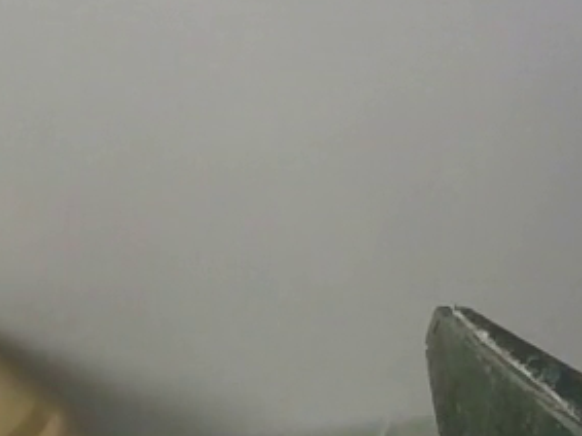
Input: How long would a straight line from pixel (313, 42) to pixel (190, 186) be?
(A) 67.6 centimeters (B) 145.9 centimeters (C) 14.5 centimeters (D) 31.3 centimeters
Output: C
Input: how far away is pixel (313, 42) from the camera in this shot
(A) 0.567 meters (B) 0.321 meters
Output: A
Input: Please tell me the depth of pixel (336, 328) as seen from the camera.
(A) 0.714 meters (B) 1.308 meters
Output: A
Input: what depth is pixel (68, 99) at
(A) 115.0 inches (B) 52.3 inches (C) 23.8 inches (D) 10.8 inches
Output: C
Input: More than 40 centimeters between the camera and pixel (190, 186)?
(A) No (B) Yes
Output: B
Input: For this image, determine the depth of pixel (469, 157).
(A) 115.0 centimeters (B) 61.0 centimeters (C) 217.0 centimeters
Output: B
